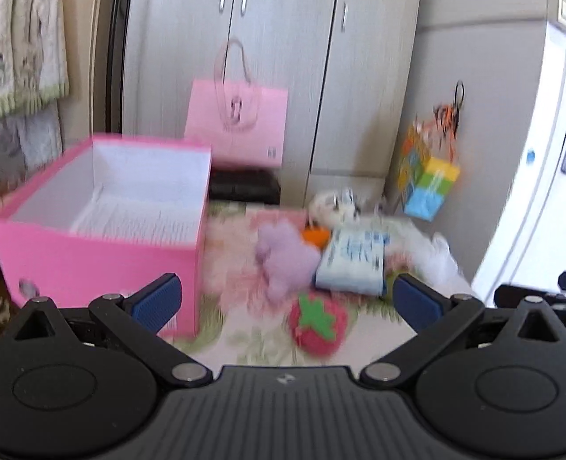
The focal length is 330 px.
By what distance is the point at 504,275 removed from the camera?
774mm

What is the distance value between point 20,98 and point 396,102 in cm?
133.9

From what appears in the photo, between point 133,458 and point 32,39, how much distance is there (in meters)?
1.223

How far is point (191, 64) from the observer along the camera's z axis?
953 millimetres

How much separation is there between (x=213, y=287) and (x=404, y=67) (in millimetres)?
1125

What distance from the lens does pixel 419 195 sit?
0.900 metres

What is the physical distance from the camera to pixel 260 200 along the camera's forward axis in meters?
1.003

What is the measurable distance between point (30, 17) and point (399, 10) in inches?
51.30

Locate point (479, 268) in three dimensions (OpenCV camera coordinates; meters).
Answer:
(0.520, 0.112, 0.762)

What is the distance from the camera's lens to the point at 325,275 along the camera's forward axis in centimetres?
36.7

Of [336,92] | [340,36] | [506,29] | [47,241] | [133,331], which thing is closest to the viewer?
[133,331]

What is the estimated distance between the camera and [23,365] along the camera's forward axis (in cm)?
4.9

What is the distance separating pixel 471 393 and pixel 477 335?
0.120ft

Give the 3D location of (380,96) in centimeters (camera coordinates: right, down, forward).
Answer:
(36.8, -49.5, 113.2)

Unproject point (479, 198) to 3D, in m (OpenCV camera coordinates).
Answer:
(0.526, -0.074, 0.768)

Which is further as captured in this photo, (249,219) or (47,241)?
(249,219)

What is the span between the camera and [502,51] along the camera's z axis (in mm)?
635

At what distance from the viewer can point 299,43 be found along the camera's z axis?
3.222ft

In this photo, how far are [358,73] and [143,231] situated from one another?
3.191 ft

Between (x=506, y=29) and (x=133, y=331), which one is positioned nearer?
(x=133, y=331)

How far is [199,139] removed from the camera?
0.957m

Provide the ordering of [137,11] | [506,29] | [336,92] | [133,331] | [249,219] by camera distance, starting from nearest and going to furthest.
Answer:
[133,331], [249,219], [506,29], [137,11], [336,92]

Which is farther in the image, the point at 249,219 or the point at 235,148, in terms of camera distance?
the point at 235,148
